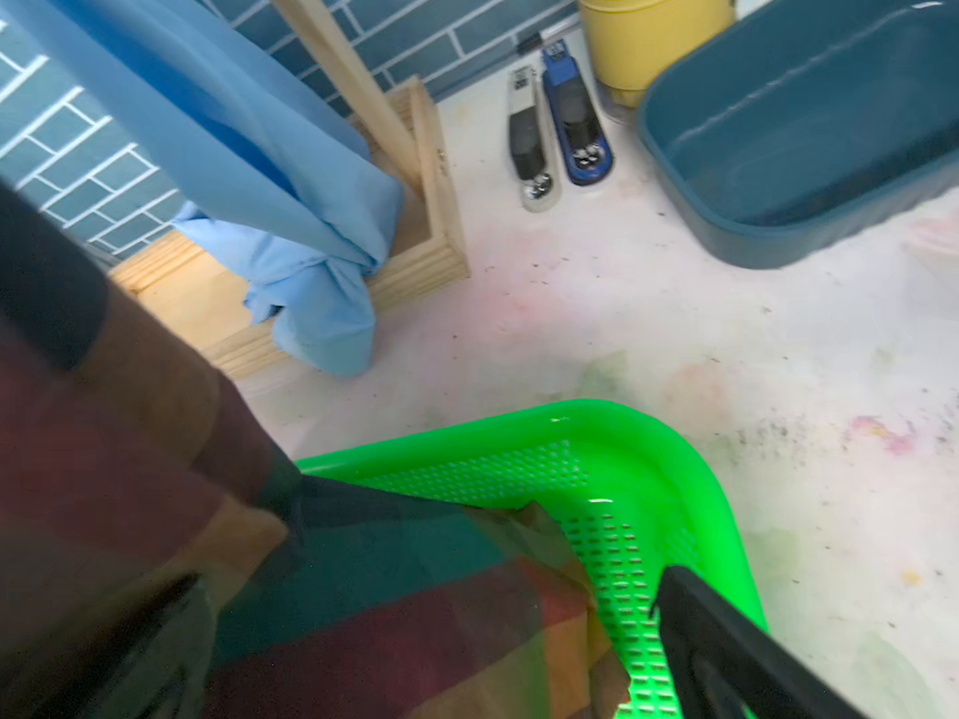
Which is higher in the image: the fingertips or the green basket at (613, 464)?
the green basket at (613, 464)
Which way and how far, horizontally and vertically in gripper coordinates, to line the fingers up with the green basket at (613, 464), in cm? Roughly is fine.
11 centimetres to the right, 11 centimetres down
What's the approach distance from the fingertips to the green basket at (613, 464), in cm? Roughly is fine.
15 centimetres
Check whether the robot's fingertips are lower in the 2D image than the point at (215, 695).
no
